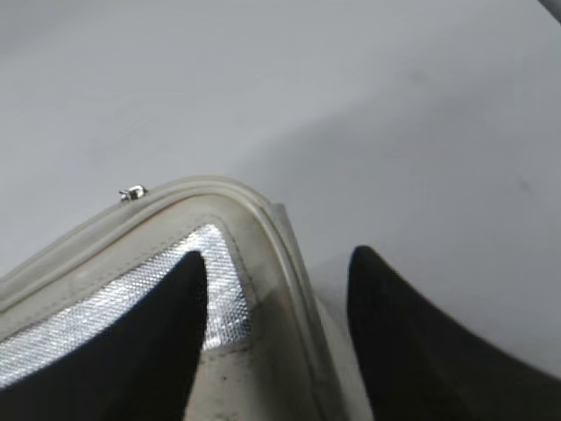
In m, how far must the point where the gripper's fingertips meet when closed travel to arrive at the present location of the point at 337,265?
0.123

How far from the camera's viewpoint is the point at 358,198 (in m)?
0.251

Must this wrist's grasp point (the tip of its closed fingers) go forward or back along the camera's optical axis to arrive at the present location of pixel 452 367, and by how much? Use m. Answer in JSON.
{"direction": "back", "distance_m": 0.054}

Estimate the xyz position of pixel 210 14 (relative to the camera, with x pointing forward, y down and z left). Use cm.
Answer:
(35.0, -14.6, 5.8)

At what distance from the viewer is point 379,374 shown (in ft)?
0.305

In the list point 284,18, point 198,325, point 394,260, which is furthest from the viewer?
point 284,18

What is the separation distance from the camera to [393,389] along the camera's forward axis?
0.274ft

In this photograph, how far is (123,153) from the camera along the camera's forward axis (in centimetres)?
31.6

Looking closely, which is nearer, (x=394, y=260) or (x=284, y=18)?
(x=394, y=260)

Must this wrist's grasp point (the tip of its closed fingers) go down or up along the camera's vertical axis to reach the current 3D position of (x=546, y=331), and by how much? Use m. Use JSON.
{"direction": "down", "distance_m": 0.038}

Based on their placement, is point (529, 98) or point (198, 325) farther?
point (529, 98)

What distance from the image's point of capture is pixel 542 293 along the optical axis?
0.207 m

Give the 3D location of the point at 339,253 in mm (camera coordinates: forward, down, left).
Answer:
(241, 33, -32)

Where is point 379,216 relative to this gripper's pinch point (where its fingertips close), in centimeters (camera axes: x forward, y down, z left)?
(12.3, -1.3, -5.6)

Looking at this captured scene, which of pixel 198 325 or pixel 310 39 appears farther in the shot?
pixel 310 39

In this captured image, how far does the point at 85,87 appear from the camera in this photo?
0.356 meters

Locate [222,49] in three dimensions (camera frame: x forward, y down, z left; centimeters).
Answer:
(33.0, -11.1, 4.6)

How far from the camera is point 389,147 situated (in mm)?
259

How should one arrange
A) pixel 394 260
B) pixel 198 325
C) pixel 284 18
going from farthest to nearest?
pixel 284 18 → pixel 394 260 → pixel 198 325

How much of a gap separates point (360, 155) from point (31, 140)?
0.264m

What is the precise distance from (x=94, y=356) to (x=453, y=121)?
9.26 inches

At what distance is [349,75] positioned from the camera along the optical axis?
11.33 inches

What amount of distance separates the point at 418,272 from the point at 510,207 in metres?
0.059

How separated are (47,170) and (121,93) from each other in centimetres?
8.1

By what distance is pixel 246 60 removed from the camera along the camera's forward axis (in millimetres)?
319

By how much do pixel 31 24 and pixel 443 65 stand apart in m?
0.379

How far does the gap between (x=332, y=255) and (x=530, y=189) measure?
0.358 ft
